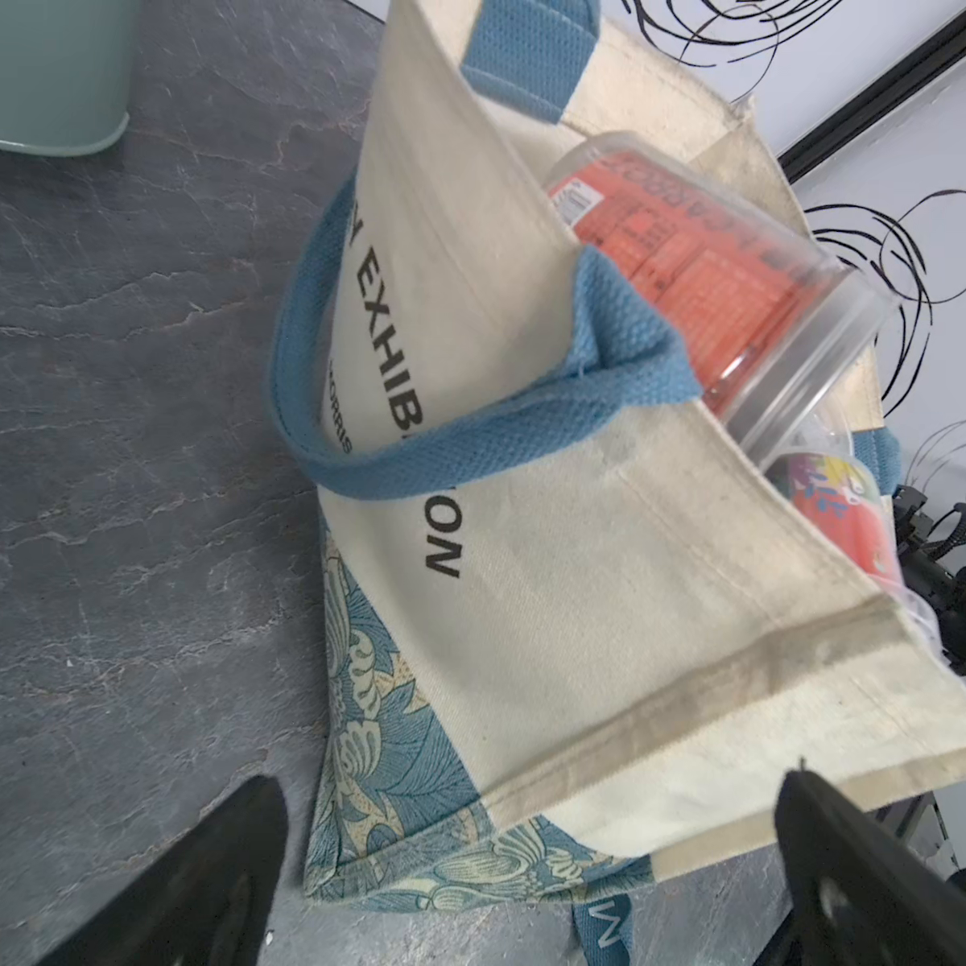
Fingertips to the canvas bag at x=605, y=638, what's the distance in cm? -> roughly 6.4cm
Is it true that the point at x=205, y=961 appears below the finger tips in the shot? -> yes
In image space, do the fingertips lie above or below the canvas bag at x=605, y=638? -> below
